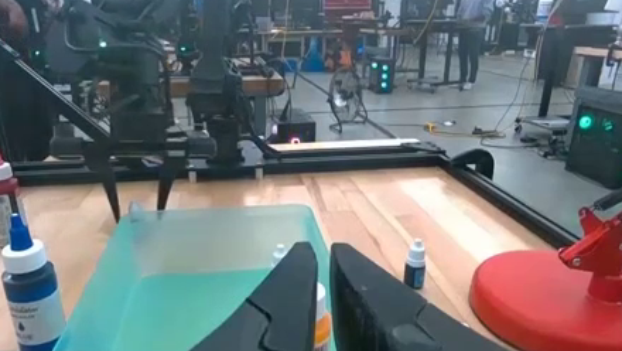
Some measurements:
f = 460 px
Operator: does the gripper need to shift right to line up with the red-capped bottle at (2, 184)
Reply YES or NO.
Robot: NO
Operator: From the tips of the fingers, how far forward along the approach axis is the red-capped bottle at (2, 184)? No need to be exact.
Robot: 26 centimetres
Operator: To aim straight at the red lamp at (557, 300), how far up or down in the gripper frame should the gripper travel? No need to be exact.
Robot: 15 centimetres down
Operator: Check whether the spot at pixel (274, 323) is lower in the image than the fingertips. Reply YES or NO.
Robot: YES
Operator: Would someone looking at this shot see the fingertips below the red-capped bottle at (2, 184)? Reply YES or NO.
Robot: YES
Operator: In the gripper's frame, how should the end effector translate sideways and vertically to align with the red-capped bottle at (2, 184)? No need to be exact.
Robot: 24 centimetres left and 6 centimetres down
